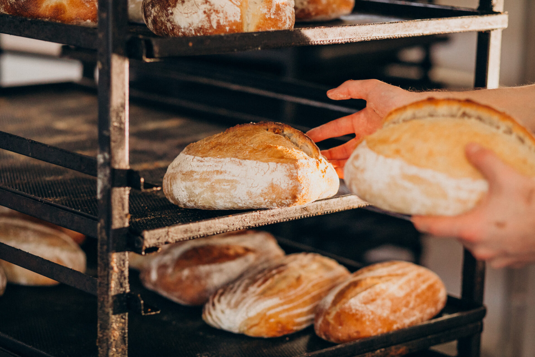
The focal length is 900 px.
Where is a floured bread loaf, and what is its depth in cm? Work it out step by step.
Pixel: (251, 169)
Endpoints: (164, 176), (331, 165)
Span in pixels = √((331 − 164)² + (176 − 165)²) = 167 px
Actual span ≈ 25.0 cm
Depth = focal length × actual span ÷ span in pixels = 900 × 25.0 ÷ 167 = 134.7 cm
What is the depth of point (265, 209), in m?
1.329
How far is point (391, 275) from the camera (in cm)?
157.2
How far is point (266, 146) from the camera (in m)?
1.373
